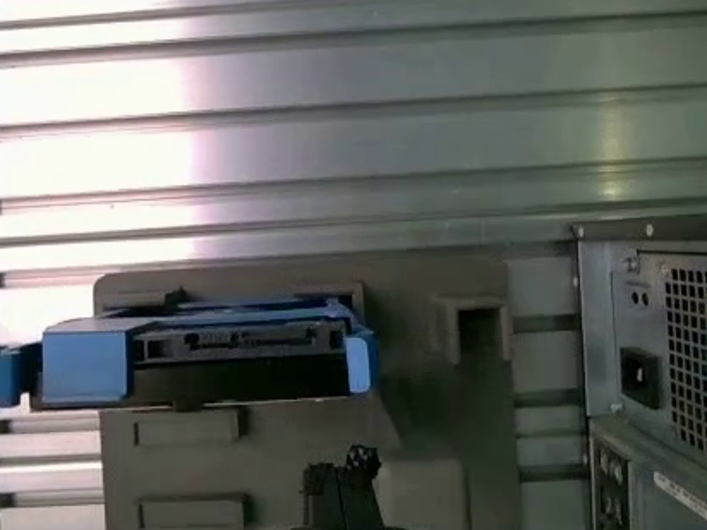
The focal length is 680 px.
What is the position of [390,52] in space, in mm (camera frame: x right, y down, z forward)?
(19, -114, 362)

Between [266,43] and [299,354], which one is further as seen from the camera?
[266,43]

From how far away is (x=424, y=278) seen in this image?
0.36 metres

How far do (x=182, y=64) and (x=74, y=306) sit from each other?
0.14m

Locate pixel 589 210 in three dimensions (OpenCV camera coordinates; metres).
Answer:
(0.125, -0.030, 0.372)

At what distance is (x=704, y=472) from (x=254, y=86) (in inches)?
10.67

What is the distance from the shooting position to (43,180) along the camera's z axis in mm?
354

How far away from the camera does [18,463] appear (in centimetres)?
35.8

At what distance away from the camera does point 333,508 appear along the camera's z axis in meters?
0.15

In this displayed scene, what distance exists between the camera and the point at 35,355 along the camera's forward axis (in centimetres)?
20.6

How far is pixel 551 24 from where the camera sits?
14.45 inches

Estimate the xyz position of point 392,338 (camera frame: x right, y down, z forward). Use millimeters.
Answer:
(20, 38, 362)

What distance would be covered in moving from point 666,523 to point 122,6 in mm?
358

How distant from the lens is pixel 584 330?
14.32 inches

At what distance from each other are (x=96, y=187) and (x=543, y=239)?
0.24 metres

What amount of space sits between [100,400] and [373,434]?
0.19m

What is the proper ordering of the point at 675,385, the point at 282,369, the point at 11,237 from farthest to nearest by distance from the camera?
the point at 11,237
the point at 675,385
the point at 282,369

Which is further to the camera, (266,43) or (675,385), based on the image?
(266,43)

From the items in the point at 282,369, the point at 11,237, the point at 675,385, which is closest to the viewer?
the point at 282,369

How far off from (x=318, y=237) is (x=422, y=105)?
0.296ft

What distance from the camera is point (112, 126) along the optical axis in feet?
1.17

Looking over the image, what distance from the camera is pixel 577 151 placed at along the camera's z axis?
370 mm

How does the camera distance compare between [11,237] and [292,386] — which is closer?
[292,386]
